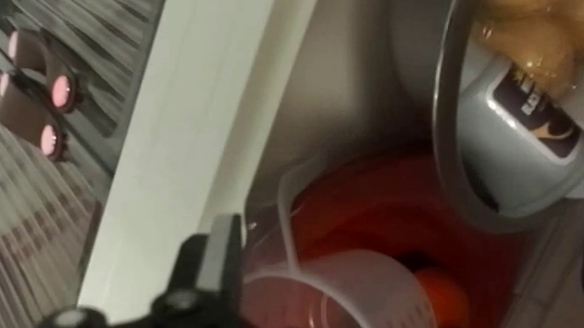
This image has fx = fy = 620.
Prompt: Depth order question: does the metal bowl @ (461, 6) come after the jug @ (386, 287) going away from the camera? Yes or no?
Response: no

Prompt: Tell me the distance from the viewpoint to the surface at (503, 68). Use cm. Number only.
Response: 23.3

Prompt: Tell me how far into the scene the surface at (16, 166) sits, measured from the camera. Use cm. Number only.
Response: 36.6

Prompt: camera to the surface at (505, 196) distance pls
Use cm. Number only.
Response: 24.8

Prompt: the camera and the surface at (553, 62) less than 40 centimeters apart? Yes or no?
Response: yes

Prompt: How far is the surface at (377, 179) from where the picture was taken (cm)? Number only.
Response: 28.8

